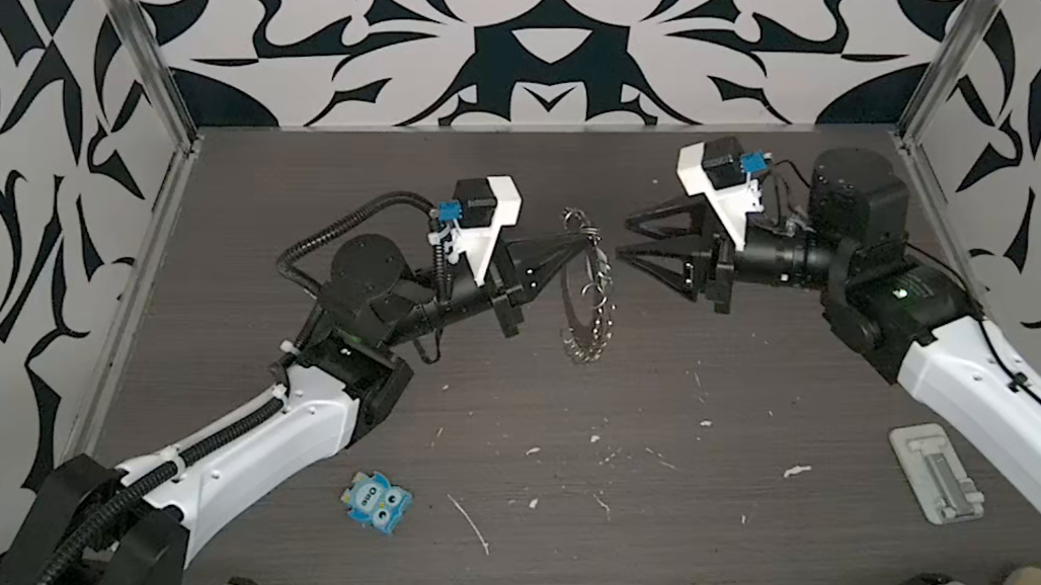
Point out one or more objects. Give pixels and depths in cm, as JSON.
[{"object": "silver keyring with keys", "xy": [627, 361], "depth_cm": 97.3}, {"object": "blue owl eraser", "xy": [374, 499], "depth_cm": 85.0}]
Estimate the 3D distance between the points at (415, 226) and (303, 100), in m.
0.70
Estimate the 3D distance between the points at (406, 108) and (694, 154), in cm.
71.8
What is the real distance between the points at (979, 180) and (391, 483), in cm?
91.8
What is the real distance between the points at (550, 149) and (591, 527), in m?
0.60
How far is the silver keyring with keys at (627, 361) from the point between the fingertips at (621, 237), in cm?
33.4
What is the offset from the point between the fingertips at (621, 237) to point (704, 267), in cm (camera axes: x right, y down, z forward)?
6.0, 2.3, -5.9
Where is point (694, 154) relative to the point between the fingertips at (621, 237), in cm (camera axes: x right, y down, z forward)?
4.7, -6.9, -8.0
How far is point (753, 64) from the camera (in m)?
1.19
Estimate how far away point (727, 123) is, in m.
1.26
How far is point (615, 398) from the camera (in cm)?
94.8
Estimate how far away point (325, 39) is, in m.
1.13
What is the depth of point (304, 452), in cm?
57.1
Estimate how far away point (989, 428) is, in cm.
50.0
